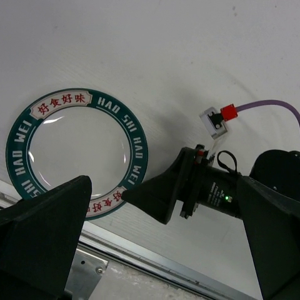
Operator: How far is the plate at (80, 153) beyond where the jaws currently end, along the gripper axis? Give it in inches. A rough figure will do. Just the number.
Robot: 6
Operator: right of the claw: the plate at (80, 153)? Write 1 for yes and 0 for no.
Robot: 0
